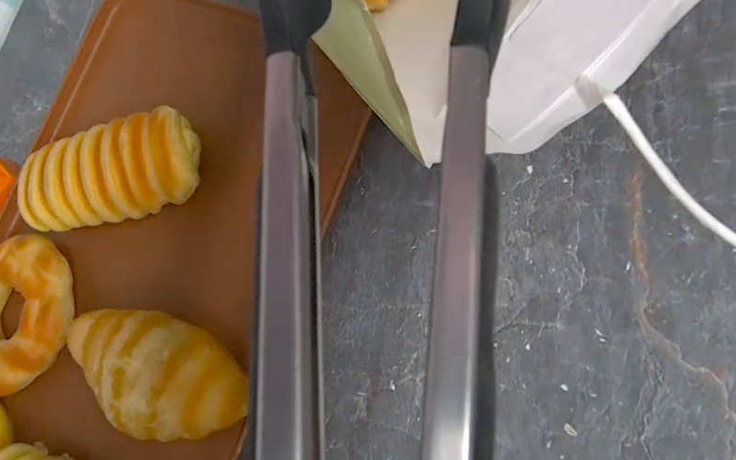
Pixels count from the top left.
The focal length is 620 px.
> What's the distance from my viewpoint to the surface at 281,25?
about 10.5 cm
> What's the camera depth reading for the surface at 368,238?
about 39.1 cm
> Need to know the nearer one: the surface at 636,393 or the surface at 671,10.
the surface at 671,10
